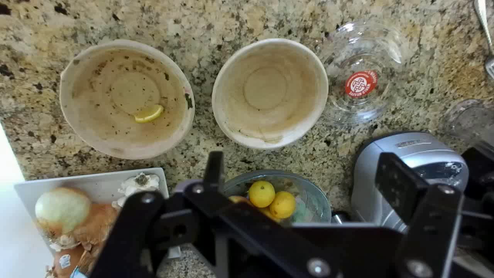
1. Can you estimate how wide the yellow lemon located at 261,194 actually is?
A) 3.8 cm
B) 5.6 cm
B)
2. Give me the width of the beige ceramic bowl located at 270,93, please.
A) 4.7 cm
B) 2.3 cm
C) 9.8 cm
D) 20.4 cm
D)
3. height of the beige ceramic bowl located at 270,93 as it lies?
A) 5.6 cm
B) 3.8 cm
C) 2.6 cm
A)
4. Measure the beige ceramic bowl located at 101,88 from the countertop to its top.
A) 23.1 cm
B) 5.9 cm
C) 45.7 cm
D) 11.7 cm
B)
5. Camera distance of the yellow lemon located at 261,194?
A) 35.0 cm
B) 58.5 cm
B)
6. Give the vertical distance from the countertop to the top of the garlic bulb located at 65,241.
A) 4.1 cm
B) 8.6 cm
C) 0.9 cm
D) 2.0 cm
B)
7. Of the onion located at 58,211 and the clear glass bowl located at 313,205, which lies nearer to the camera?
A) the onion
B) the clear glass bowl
A)
